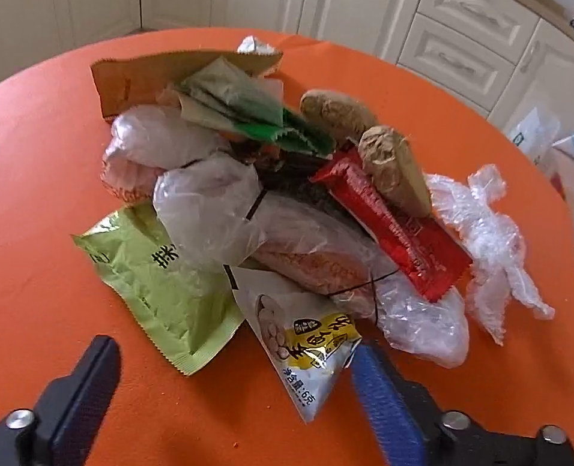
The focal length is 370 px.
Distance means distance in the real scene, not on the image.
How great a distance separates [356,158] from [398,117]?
0.160 metres

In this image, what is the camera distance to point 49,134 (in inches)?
7.67

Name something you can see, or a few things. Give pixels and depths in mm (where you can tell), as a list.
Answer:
- red wrapper [397, 229]: 133 mm
- yellow-and-white snack packet [307, 343]: 134 mm
- light green packet [156, 289]: 137 mm
- brown paper bag [144, 79]

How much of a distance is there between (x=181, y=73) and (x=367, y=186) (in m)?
0.093

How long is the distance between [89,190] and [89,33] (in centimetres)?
156.4

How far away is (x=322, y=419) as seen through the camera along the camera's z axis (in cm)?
13.5

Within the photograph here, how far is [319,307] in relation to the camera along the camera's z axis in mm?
143

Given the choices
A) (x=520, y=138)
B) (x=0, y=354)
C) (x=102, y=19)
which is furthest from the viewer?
(x=102, y=19)

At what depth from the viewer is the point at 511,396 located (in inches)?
6.04

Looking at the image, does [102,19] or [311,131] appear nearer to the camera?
[311,131]

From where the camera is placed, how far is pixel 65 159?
18.5 centimetres

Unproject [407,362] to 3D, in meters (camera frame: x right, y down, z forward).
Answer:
(0.055, 0.057, 0.155)

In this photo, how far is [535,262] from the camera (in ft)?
0.696

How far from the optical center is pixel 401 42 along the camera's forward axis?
46.80 inches

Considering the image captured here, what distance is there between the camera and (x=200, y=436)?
0.400 ft

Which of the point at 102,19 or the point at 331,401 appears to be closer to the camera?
the point at 331,401

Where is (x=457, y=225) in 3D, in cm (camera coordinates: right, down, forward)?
(9.0, -0.4, 18.4)

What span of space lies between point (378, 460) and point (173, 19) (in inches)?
71.04
